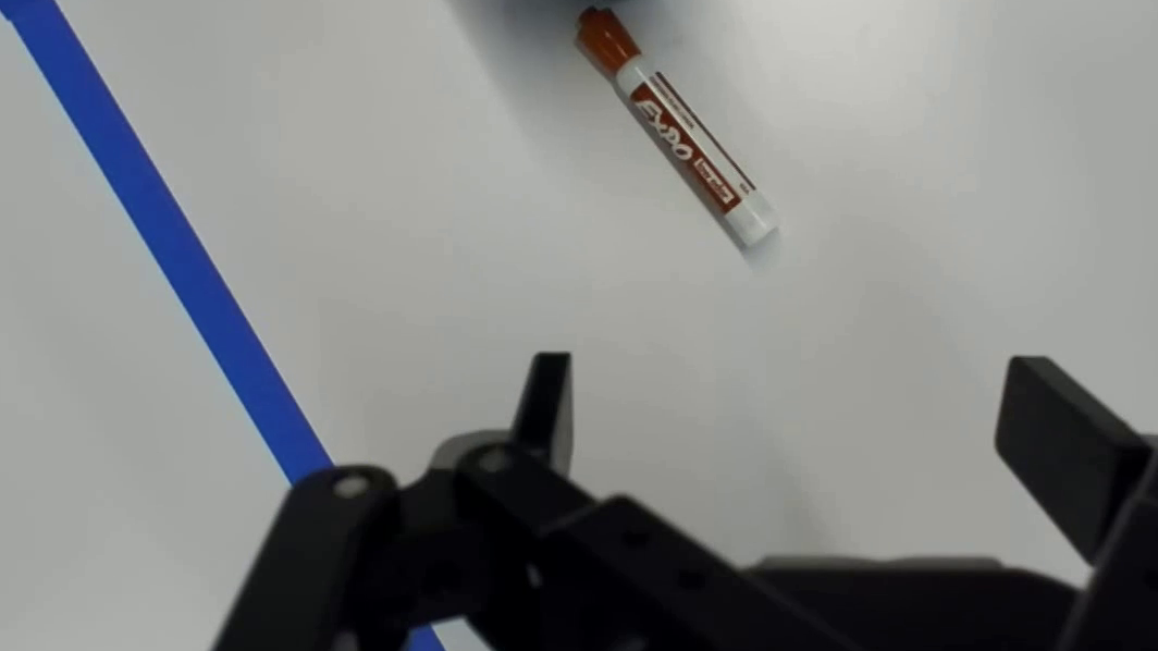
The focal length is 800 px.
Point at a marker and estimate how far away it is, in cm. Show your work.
Location: (736, 198)
Edges: (585, 11), (765, 235)
Span in pixels = sqrt((765 - 585)^2 + (235 - 11)^2) = 287 px
Physical span ≈ 12.2 cm
Depth = focal length * physical span / span in pixels = 800 * 12.2 / 287 = 34.0 cm
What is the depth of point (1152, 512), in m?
0.096
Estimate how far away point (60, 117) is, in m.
0.365
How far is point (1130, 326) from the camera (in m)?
0.336
